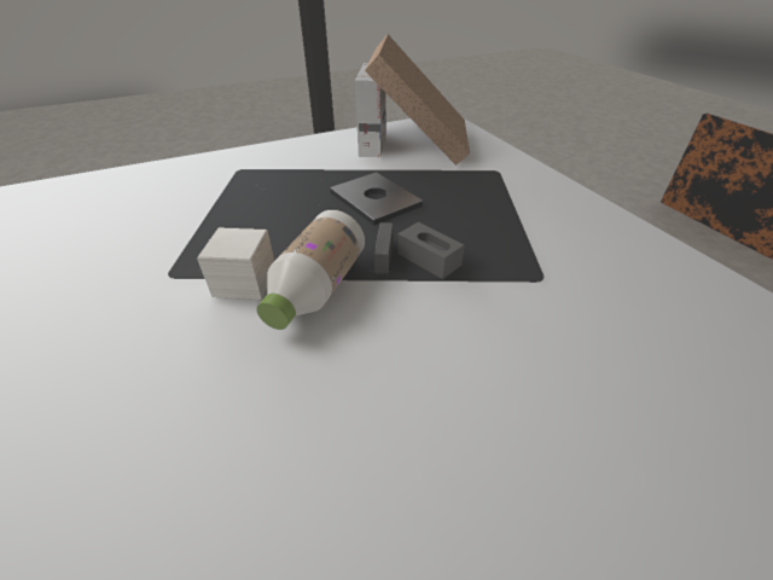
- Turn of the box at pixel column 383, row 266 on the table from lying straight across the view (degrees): 85°
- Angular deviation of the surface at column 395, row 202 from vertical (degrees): 90°
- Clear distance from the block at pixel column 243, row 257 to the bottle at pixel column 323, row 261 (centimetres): 1.3 centimeters
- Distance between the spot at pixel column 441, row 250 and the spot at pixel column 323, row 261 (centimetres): 12.5 centimeters
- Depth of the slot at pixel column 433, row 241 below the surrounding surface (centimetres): 0.9 centimeters
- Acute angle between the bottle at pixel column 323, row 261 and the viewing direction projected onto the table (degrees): 21°
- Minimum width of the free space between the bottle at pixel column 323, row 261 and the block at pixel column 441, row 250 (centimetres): 3.9 centimeters
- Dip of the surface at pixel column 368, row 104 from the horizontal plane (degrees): 90°
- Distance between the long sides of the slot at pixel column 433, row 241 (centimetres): 1.6 centimeters
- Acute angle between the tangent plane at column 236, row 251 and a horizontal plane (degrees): 1°
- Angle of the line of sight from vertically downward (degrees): 49°
